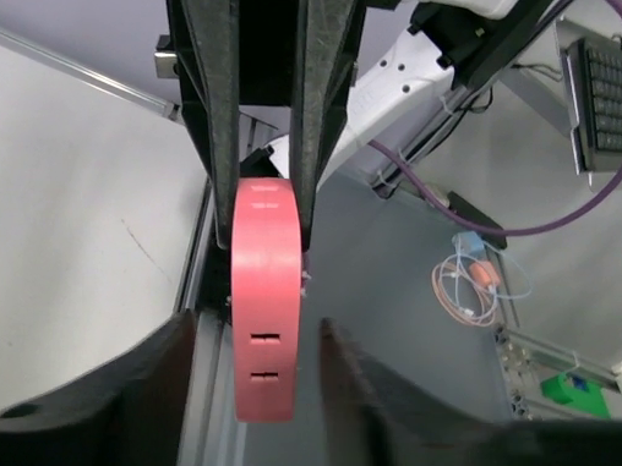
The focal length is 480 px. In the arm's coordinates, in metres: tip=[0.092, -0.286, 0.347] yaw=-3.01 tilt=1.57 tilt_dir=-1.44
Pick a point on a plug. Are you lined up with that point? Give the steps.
Plug: at (263, 305)
Spot straight below the gripper: (257, 326)
Error right in the image ≈ -0.007 m
Error up in the image ≈ -0.007 m, ignoring height (the point only appears above the landing spot because of the viewpoint)
Image right, in the arm's axes = (cos(yaw), sin(yaw)) = (cos(-3.01), sin(-3.01)) = (-0.991, -0.131)
Image up, in the arm's axes = (-sin(yaw), cos(yaw)) = (0.131, -0.991)
Move = error right × image right + error up × image up = -0.007 × (-0.991, -0.131) + (-0.007) × (0.131, -0.991) = (0.006, 0.008) m
Goal = tip + move = (0.092, -0.286) + (0.006, 0.008) = (0.098, -0.278) m
Length of the move = √(0.006² + 0.008²) = 0.010 m
Lined up (within 0.02 m)? 0.010 < 0.02, so yes
